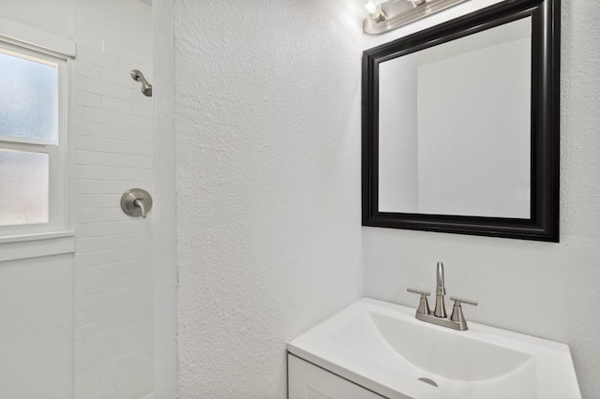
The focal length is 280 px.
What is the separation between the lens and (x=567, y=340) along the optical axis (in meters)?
0.84

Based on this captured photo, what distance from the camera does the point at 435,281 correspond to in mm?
1068

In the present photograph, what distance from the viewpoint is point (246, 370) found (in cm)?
75

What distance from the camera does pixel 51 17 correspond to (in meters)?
1.38

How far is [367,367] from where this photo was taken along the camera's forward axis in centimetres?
74

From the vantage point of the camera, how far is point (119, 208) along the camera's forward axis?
1.61 m

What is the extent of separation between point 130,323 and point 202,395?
1.29 meters

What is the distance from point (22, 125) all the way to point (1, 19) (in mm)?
450

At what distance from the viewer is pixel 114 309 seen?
1593 mm

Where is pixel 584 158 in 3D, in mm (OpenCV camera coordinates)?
(820, -118, 813)

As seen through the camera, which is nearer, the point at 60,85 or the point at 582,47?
the point at 582,47

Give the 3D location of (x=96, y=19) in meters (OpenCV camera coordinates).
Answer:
(-1.09, -0.97, 1.51)

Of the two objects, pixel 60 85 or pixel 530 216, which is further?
pixel 60 85

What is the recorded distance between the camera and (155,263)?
0.65 m

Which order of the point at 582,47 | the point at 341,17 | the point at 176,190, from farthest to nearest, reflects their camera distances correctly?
the point at 341,17 → the point at 582,47 → the point at 176,190

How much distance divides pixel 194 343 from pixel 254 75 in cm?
68

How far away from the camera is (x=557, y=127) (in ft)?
2.77

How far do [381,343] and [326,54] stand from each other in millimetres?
1069

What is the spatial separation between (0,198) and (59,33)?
2.78 feet

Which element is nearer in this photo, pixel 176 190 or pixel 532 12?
pixel 176 190

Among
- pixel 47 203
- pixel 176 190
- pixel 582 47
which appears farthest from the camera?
pixel 47 203

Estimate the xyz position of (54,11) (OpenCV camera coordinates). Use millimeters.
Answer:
(-1204, -923, 1385)

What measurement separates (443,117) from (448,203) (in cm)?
32
